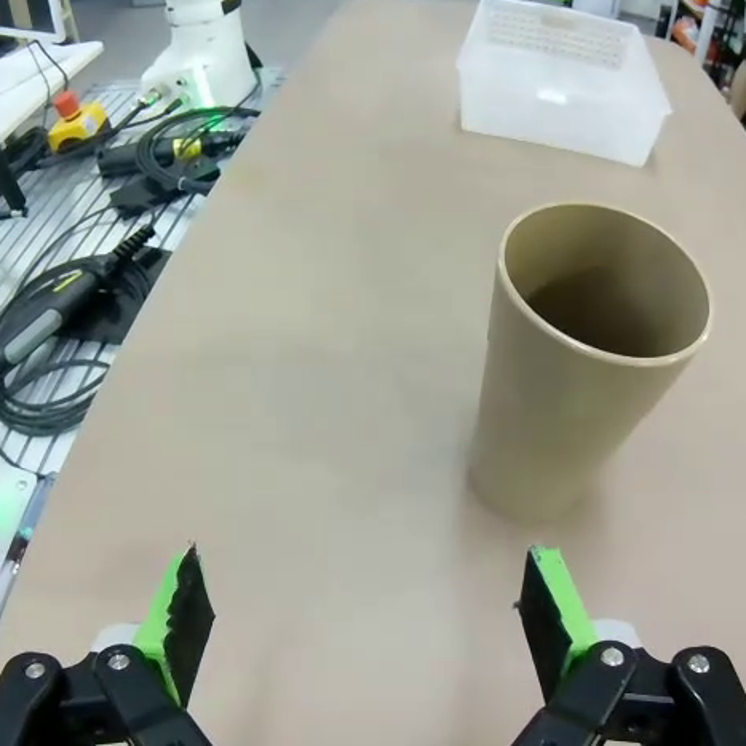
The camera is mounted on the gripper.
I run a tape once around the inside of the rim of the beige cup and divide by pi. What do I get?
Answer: 3.2 inches
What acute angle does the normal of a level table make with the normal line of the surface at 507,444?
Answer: 86°
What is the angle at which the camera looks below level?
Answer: 54°
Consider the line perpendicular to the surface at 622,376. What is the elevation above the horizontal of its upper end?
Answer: 3°
